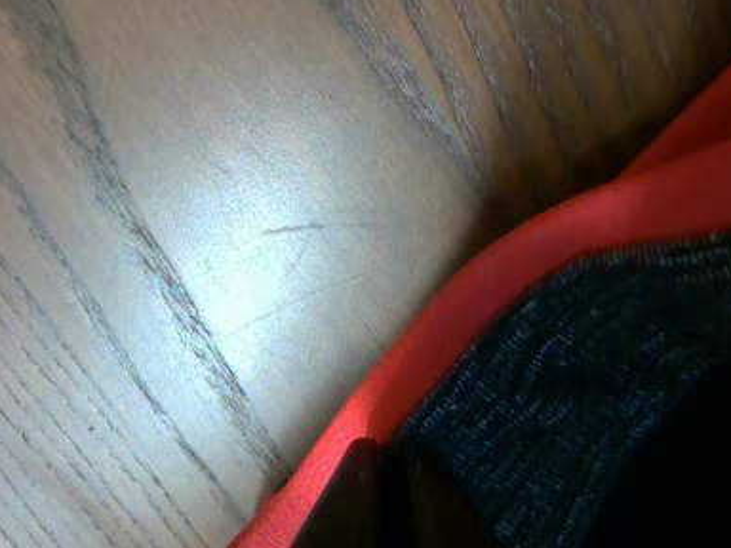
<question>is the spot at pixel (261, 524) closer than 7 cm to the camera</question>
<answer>no</answer>
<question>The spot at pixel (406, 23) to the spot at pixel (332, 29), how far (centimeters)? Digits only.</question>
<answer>1.3</answer>
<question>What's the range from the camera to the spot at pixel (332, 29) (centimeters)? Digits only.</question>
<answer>10.7</answer>
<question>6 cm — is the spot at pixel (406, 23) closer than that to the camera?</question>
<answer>no</answer>
